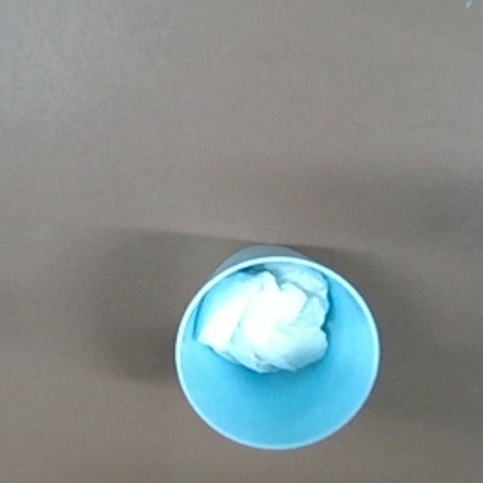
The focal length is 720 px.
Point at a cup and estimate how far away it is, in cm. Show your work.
Location: (281, 410)
Endpoints: (216, 429), (338, 276)
Span in pixels = √((338 - 216)² + (429 - 276)²) = 196 px
Actual span ≈ 8.2 cm
Depth = focal length × actual span / span in pixels = 720 × 8.2 / 196 = 30.1 cm
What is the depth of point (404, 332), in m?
0.354
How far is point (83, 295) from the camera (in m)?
0.352
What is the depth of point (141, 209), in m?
0.344
